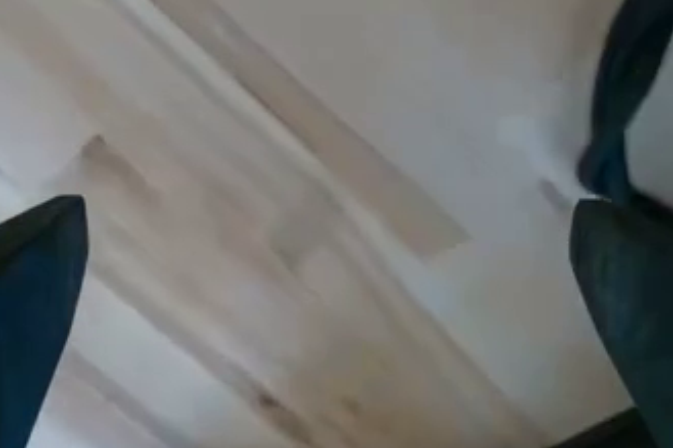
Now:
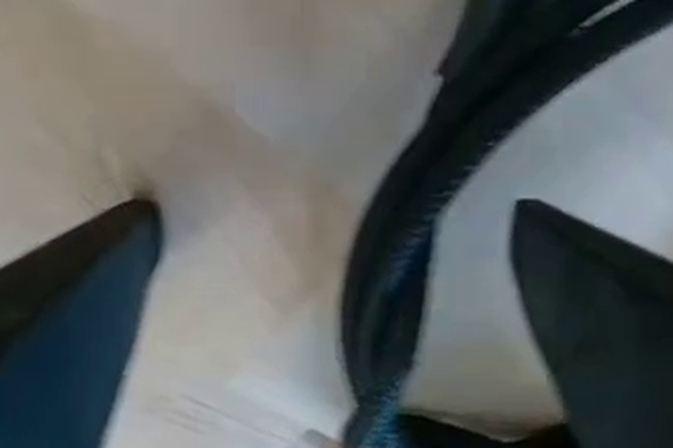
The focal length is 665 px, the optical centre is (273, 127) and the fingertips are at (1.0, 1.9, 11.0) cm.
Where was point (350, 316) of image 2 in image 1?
[604, 69]
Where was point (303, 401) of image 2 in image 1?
[545, 155]
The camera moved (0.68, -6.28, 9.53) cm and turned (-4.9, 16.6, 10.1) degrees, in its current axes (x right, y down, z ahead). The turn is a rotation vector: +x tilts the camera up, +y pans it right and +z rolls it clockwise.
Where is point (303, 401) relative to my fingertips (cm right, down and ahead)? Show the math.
Match in image 1: (545, 155)
Lens distortion: small
Without the rotation = (545, 155) rotated by (4.9, -16.6, -10.1) degrees = (336, 69)
Parallax in y = 69 - 401 = -332 px
Pixels from centre = 69 - 127 = -58 px
Depth = (focal length * move down - pixels from centre * move ahead) / parallax = (665 * (-6.28) - (-58) * 9.53) / (-332) = (-4176.2 - (-552.74)) / (-332) = -3623.46 / (-332) = 10.9 cm
Right of the camera = (x - centre x) * depth / focal length = (303 - 273) * 10.9 / 665 = 0.5 cm
Down from the camera = (y - centre y) * depth / focal length = (401 - 127) * 10.9 / 665 = 4.5 cm
From the fingertips = (right, down, depth) - fingertips = (0.5, 4.5, 10.9) - (1.0, 1.9, 11.0) = (-0.5, 2.6, -0.1) cm
Between the fingers? no
